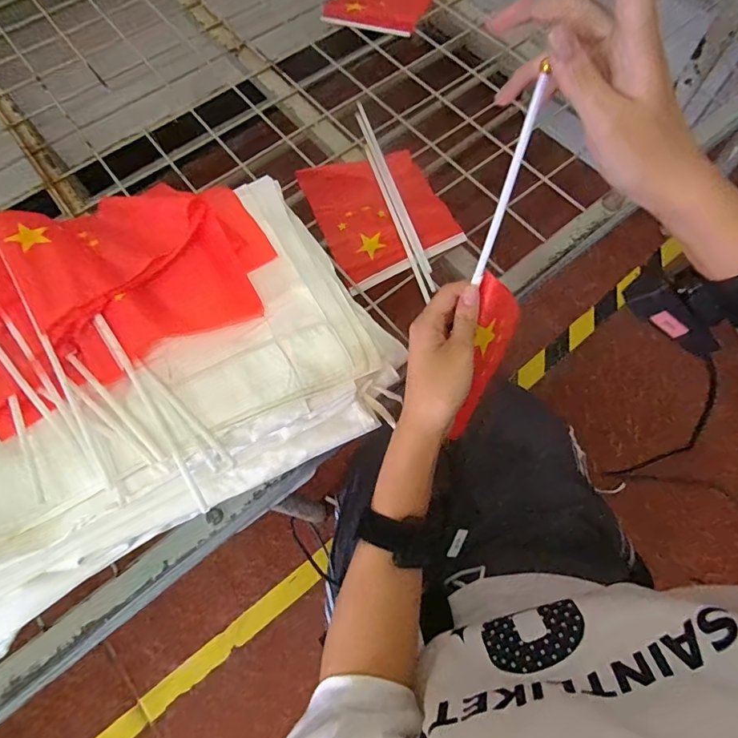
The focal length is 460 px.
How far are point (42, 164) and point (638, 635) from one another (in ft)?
2.496

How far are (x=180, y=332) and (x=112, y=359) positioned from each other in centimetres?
5.6

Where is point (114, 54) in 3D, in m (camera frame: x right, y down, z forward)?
(-0.364, -0.450, 0.655)

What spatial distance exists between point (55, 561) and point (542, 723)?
0.341 m

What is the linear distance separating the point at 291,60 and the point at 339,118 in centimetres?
13.3

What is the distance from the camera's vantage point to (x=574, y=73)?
0.229m

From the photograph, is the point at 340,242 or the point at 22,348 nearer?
the point at 22,348

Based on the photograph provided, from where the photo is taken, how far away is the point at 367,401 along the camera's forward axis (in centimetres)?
41.1

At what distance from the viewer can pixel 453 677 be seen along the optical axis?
0.301 meters

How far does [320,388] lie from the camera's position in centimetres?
38.1

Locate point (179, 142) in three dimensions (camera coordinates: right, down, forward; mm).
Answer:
(-242, -290, 585)

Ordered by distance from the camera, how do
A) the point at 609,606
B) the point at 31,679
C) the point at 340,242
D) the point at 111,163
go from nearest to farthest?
the point at 609,606
the point at 31,679
the point at 340,242
the point at 111,163

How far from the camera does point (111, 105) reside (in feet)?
2.019

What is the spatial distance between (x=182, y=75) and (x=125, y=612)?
2.161ft

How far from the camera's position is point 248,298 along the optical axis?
409mm

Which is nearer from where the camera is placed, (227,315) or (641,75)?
(641,75)

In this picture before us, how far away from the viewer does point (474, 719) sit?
10.02 inches

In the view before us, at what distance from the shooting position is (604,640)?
0.285m

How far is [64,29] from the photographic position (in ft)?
2.230

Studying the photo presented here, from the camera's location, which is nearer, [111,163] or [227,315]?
[227,315]

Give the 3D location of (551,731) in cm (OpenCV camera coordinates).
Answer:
(9.0, 17.9, 23.0)

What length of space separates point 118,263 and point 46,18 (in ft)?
1.883

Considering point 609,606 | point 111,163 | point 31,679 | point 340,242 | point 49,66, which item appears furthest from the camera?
point 49,66
